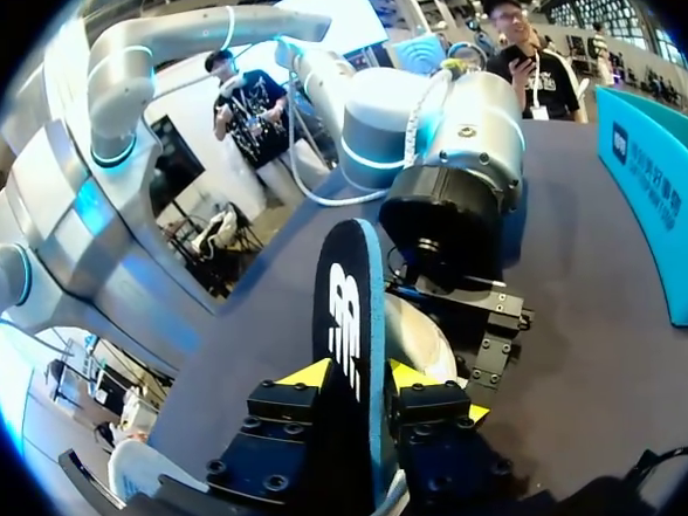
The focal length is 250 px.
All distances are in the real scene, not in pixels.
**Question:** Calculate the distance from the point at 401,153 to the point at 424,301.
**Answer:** 0.187 m

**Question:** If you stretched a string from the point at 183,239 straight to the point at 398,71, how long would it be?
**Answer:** 2.625 m

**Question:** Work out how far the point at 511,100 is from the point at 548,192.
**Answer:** 0.146 m

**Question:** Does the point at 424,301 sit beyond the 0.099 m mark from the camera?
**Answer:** yes

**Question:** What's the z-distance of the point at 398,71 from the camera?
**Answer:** 0.222 m

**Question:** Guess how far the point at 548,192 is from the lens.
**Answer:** 0.249 m

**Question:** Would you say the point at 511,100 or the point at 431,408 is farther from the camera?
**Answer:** the point at 511,100

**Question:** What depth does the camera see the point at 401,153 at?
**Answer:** 0.269 m

